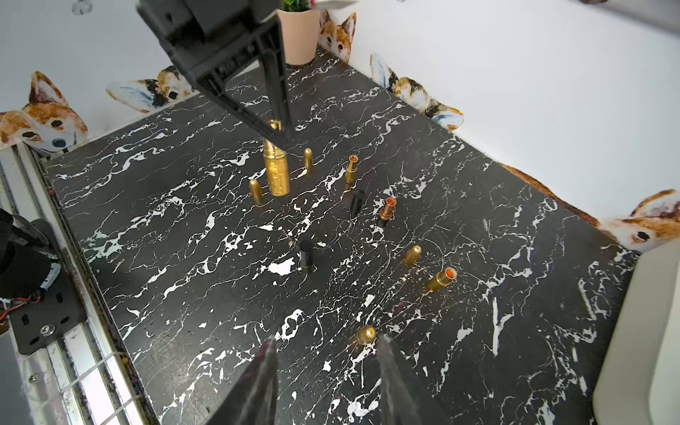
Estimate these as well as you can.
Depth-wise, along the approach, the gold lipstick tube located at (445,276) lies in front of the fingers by 20 cm.
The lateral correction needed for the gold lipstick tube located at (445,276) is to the right.
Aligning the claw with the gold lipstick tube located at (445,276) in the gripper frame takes 16 cm right and 14 cm down.
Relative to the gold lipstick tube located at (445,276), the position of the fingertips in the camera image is lower.
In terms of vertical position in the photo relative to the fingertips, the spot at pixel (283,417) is further down.
